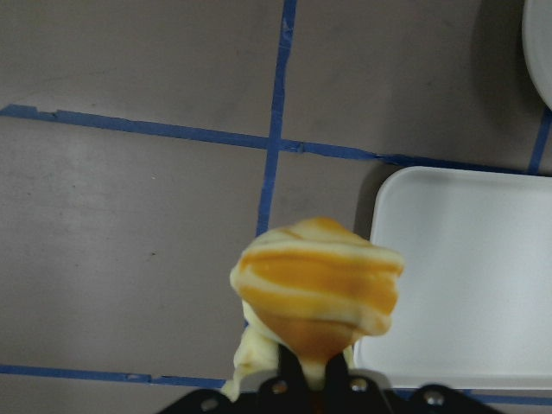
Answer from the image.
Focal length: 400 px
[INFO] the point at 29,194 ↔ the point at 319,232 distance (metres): 0.28
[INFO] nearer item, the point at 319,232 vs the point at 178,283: point at 319,232
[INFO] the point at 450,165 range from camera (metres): 0.35
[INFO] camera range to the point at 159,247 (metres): 0.35
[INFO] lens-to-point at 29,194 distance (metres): 0.33
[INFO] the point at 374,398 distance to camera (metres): 0.11
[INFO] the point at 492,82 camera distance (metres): 0.33
